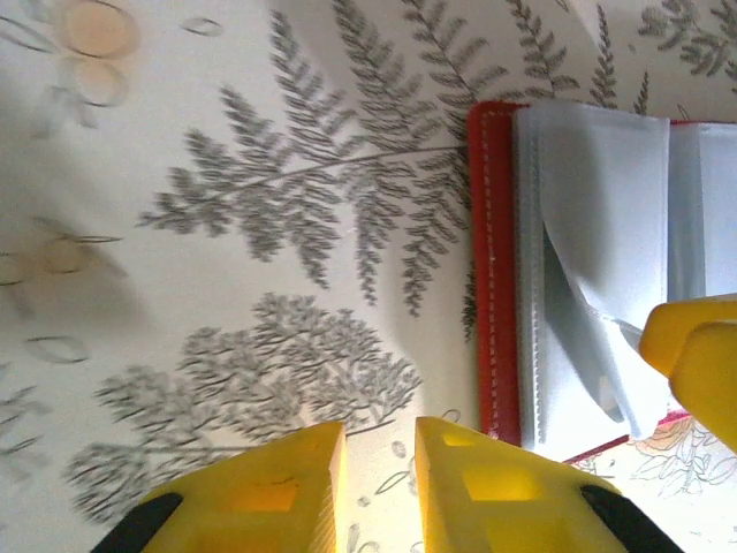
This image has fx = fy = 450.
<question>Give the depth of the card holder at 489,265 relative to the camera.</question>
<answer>It's about 0.115m away.</answer>
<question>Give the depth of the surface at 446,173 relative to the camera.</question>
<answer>It's about 0.117m away.</answer>
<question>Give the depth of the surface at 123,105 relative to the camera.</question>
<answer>It's about 0.087m away.</answer>
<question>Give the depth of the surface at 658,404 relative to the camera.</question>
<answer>It's about 0.134m away.</answer>
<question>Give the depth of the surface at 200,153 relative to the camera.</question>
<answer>It's about 0.093m away.</answer>
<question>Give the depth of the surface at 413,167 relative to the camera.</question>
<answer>It's about 0.113m away.</answer>
